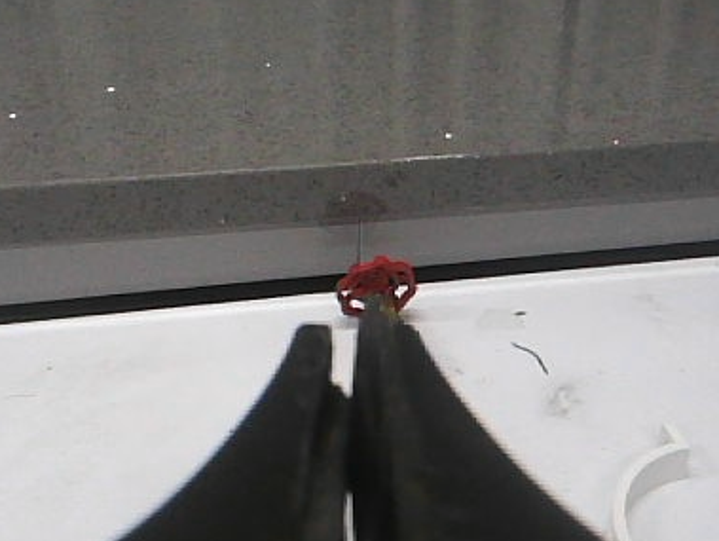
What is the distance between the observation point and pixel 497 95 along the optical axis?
27.00 inches

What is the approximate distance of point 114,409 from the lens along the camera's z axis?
535mm

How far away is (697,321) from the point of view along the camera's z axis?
0.604m

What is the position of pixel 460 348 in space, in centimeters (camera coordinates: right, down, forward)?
(6.2, 4.7, 58.0)

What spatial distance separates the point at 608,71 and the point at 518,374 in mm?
296

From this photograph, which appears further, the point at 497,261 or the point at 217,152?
the point at 497,261

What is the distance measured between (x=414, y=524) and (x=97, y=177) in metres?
0.526

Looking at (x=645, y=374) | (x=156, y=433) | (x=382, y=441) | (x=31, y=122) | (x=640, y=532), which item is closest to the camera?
(x=382, y=441)

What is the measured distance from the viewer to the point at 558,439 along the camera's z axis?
0.514 metres

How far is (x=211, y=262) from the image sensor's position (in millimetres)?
613

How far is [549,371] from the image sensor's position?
22.13 inches

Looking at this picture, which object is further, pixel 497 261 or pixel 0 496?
pixel 497 261

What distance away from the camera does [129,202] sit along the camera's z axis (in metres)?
0.577

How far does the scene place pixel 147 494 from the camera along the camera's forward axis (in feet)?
1.577

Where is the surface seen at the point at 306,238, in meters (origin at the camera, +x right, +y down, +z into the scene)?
(-0.035, -0.021, 0.612)

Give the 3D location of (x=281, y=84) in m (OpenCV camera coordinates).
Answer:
(-0.060, -0.143, 0.708)

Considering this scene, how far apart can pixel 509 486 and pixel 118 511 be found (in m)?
0.421

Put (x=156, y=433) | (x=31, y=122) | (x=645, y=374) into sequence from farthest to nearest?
(x=31, y=122)
(x=645, y=374)
(x=156, y=433)

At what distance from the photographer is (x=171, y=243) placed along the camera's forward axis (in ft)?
1.968

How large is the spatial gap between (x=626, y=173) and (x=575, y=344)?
0.124 meters

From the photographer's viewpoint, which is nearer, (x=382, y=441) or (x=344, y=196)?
(x=382, y=441)

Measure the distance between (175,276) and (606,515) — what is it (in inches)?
11.96

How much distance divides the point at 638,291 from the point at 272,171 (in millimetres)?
260
